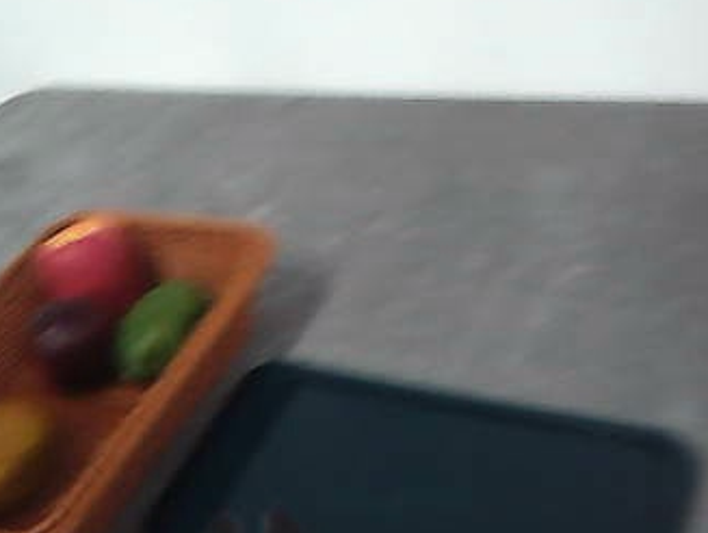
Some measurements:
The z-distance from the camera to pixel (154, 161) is 89 centimetres.
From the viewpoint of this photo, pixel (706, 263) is 65 centimetres away.
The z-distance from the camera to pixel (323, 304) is 68 centimetres.
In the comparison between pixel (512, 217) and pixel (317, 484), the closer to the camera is pixel (317, 484).
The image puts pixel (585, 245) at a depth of 68 centimetres.
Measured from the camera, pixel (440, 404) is 58 centimetres away.
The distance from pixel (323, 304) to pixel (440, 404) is 13 centimetres.
